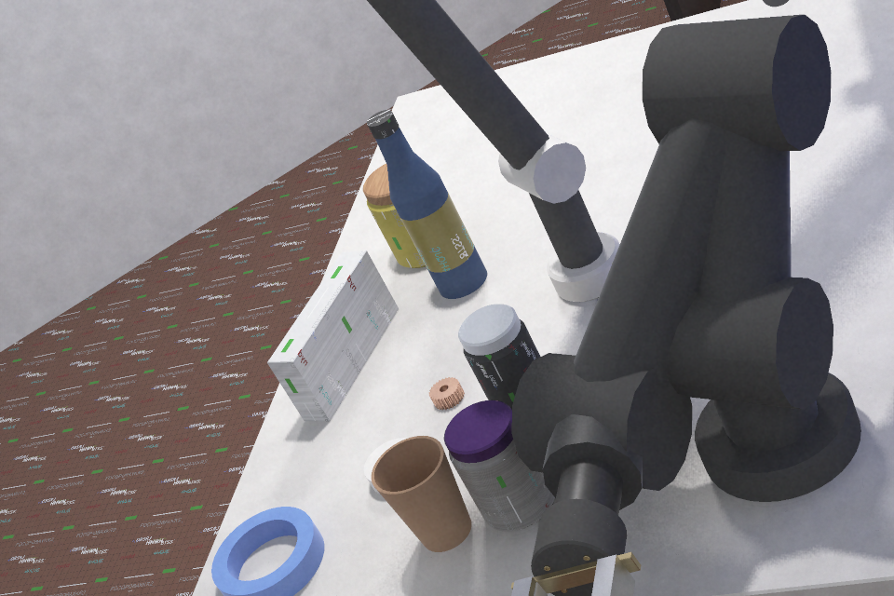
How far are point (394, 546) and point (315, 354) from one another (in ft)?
0.866

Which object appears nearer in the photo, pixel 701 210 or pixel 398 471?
pixel 701 210

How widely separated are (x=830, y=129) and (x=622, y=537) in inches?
26.89

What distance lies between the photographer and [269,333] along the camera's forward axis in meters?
3.364

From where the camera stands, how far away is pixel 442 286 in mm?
1607

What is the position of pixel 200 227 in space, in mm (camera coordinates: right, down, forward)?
(-685, -196, 3946)

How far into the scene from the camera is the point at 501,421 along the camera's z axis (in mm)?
1239

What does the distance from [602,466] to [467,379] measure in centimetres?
38.4

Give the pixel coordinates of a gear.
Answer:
(446, 393)

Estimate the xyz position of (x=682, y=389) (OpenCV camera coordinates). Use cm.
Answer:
(19.4, 7.6, 116.8)

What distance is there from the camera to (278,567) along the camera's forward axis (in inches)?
52.67

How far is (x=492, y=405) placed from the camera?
1.261 meters

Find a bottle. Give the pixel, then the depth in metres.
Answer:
[427,212], 1.544 metres

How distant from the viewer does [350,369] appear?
156.1 cm

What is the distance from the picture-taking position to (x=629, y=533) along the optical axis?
1224 mm

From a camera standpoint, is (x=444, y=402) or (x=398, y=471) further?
(x=444, y=402)

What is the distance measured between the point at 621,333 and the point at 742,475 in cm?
16.1

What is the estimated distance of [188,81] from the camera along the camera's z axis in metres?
3.776

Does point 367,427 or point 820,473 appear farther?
point 367,427
